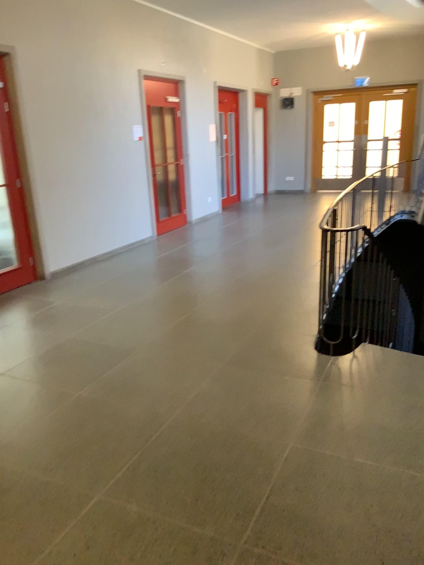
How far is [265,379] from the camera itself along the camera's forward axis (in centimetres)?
303

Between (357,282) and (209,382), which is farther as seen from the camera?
(357,282)

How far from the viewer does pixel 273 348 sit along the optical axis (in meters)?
3.46

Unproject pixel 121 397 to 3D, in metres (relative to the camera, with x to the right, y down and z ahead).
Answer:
(-0.55, 0.75, 2.90)

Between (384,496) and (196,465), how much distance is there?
851mm

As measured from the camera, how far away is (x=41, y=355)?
3.50 meters

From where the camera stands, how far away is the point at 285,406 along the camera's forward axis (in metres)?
2.73

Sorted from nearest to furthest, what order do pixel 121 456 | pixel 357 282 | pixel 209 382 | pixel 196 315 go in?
pixel 121 456
pixel 209 382
pixel 357 282
pixel 196 315

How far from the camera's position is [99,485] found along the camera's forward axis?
2160 millimetres

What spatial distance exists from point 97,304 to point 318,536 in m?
3.19

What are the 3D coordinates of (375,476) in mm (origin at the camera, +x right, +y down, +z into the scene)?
(746, 911, 2135)

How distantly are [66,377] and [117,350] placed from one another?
475 mm

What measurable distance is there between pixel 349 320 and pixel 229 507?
1716 millimetres

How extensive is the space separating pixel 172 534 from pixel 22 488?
0.77m

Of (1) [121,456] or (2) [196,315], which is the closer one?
(1) [121,456]

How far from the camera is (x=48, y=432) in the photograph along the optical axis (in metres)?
2.57

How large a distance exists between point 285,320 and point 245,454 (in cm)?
180

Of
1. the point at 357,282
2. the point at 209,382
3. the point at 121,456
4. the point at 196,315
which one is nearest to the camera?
the point at 121,456

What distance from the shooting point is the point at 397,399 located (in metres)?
2.74

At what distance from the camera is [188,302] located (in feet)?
14.8

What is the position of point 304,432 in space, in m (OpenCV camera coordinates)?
(0.49, 0.82, 2.48)

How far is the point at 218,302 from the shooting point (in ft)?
14.7

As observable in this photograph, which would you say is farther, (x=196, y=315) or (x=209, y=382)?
(x=196, y=315)
